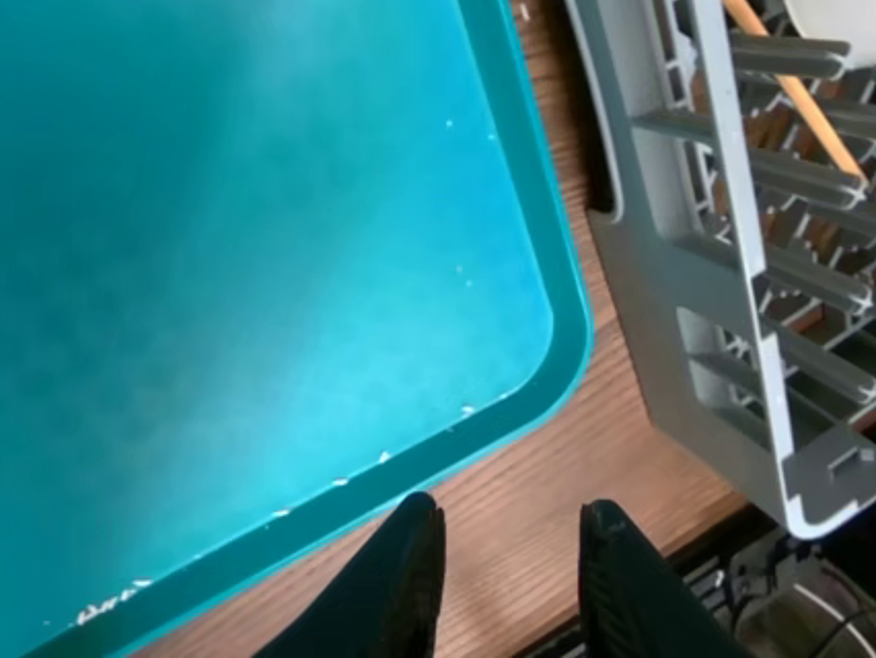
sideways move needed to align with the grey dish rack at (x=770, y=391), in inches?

Best guess: 4.0 inches right.

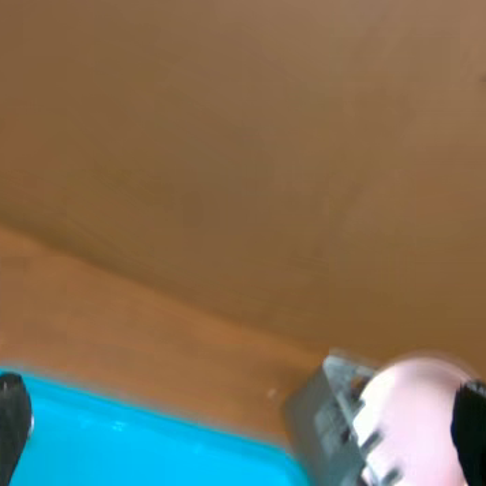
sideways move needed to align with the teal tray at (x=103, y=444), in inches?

Best guess: 5.7 inches left.

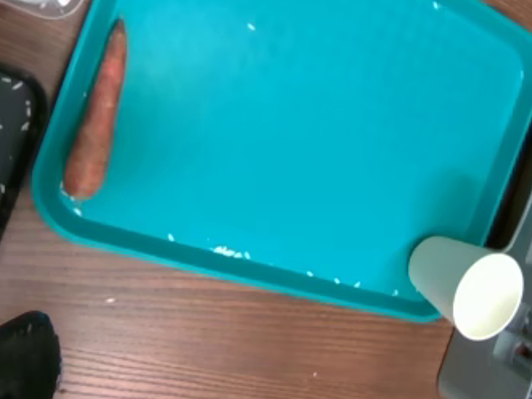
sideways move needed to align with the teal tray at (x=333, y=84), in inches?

Best guess: 0.8 inches right.

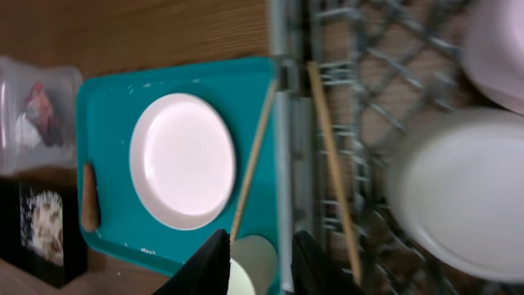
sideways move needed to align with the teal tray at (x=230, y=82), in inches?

Best guess: 1.6 inches left.

